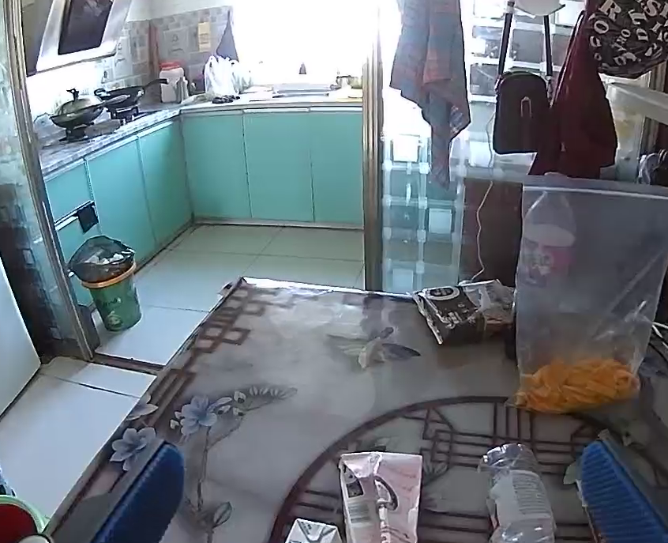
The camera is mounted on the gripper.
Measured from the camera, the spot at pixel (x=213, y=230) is 117 inches away.
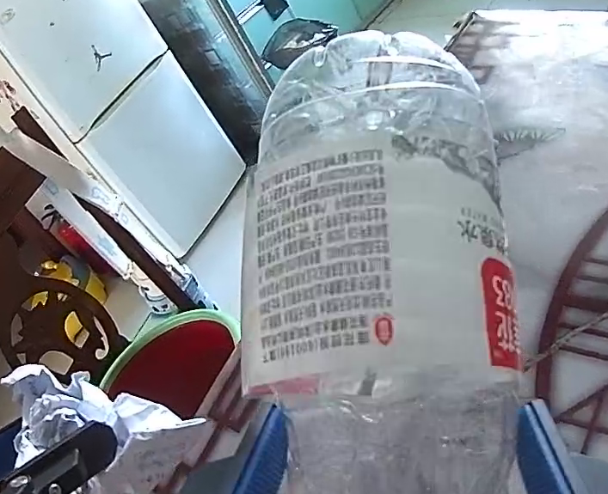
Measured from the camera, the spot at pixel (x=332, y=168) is 4 inches away.
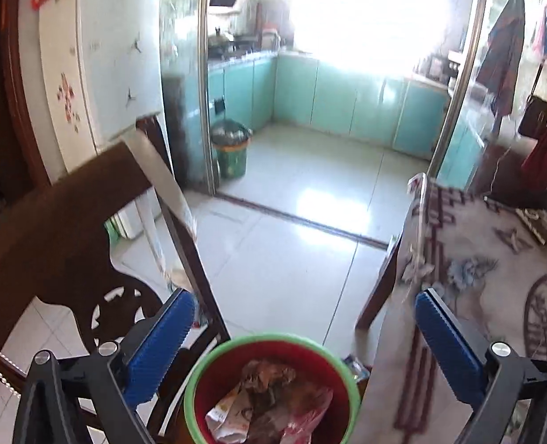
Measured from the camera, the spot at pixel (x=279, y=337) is 16 inches away.
